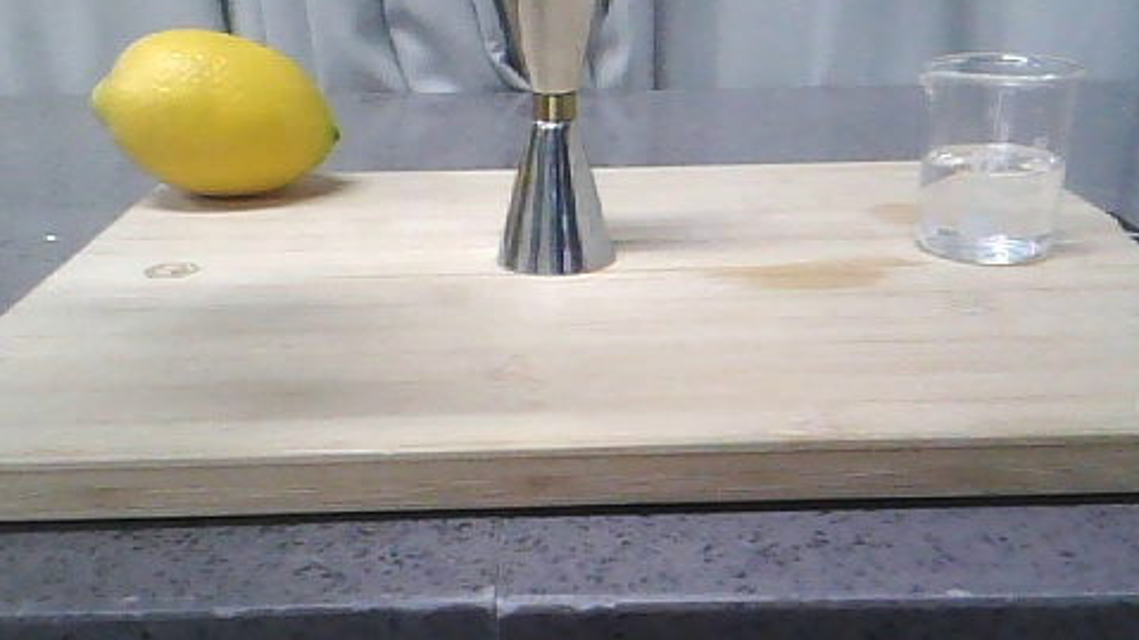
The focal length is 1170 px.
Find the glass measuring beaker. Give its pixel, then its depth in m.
(985, 198), 0.373 m
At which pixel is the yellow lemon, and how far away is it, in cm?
(210, 113), 43.7 cm
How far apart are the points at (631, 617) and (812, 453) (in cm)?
5.9
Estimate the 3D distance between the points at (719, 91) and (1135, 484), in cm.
62.9
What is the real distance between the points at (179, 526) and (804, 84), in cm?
68.5
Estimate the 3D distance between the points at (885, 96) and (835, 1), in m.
0.074
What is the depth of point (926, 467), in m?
0.270
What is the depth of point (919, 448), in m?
0.269
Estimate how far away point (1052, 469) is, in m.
0.272
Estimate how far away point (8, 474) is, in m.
0.265
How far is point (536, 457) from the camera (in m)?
0.269
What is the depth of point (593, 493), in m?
0.271
